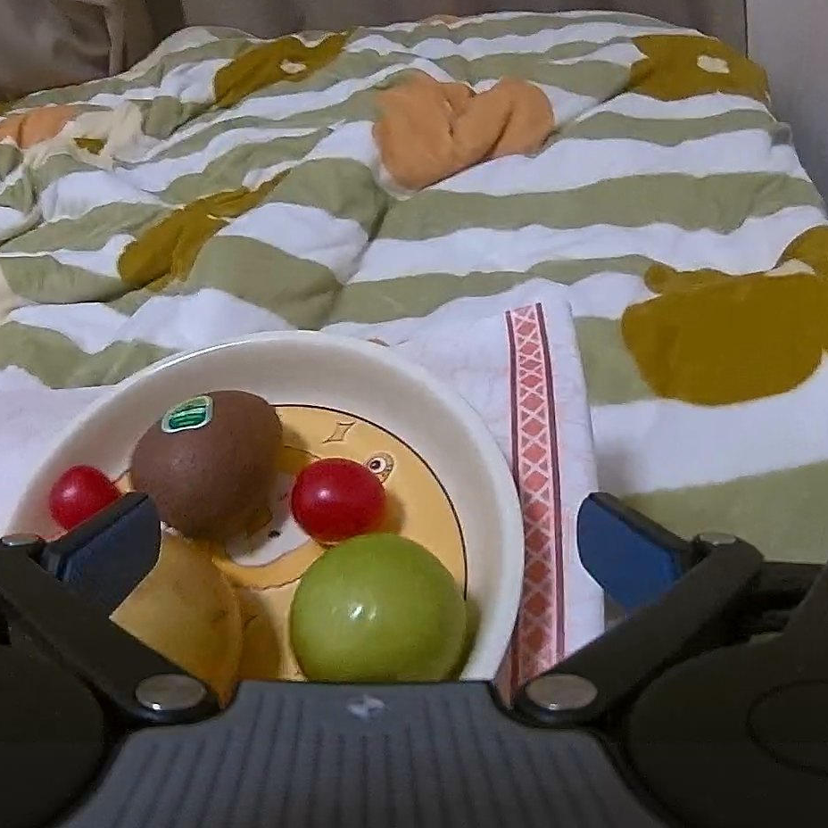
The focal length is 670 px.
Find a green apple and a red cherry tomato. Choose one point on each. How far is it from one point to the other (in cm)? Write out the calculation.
Green apple: pixel (376, 612), depth ≈ 16.8 cm
Red cherry tomato: pixel (336, 500), depth ≈ 22.3 cm
Difference in the image plane ≈ 2.2 cm
Depth difference = 22.3 - 16.8 = 5.5 cm
Straight-line distance = √(difference in the image plane² + depth difference²) = √(2.2² + 5.5²) = 5.9 cm
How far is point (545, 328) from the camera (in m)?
0.296
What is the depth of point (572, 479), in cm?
23.3
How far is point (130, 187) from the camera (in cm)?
83.0
